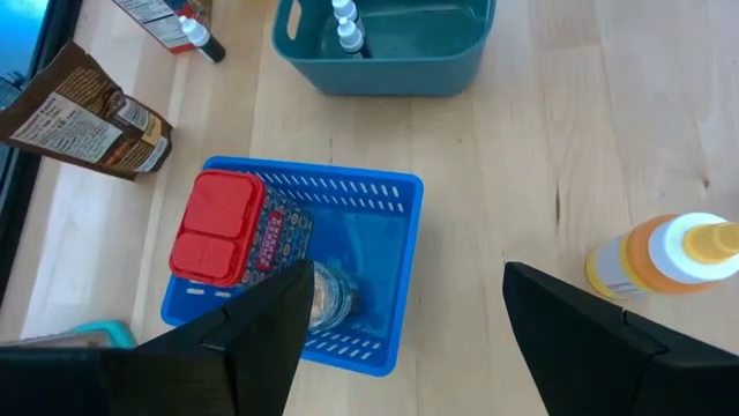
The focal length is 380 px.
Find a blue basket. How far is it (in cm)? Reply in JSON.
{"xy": [363, 202], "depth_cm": 26.4}
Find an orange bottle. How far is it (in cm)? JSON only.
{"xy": [676, 254], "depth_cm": 14.6}
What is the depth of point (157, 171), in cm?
34.0
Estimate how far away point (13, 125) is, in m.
0.240
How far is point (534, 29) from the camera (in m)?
0.289
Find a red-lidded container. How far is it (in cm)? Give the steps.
Location: (237, 209)
Opposite edges: (229, 286), (257, 177)
Size in pixels = sqrt((257 - 229)**2 + (286 - 177)**2) = 113 px
Real size ~ 6.3 cm
Distance from the camera = focal length * real size / size in pixels = 380 * 6.3 / 113 = 21.2 cm
